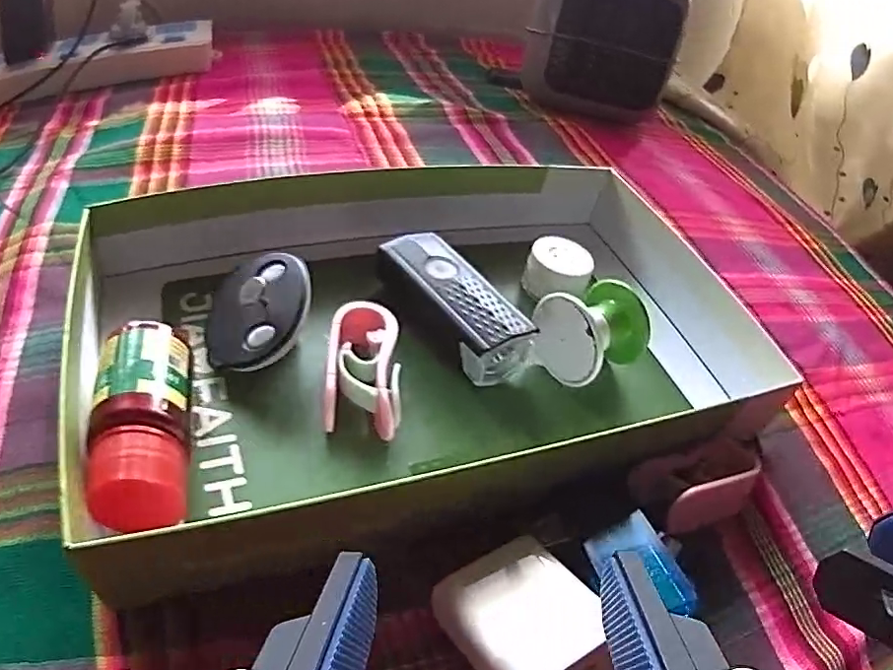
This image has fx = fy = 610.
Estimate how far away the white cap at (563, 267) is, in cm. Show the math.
Physical size ~ 2.9 cm
Opposite edges: (524, 267), (593, 267)
Size in pixels = 593 - 524 = 69 px
Depth = focal length * physical size / size in pixels = 610 * 2.9 / 69 = 25.6 cm
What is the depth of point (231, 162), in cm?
27.8
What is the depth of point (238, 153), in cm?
28.5
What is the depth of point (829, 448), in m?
0.238
